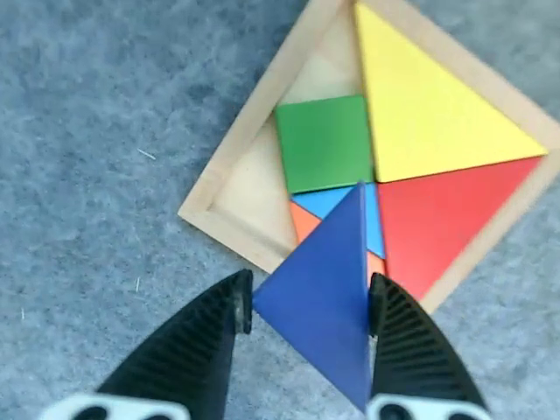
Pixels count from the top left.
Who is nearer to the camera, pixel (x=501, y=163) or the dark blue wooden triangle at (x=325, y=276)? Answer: the dark blue wooden triangle at (x=325, y=276)
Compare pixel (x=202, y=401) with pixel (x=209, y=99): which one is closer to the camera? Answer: pixel (x=202, y=401)
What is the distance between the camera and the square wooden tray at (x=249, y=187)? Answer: 171 mm
